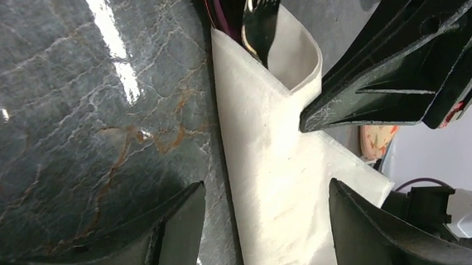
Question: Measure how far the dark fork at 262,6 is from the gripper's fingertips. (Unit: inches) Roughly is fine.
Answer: 3

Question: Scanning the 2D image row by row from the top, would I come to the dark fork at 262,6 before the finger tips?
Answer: yes

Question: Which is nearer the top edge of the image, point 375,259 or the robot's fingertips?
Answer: the robot's fingertips

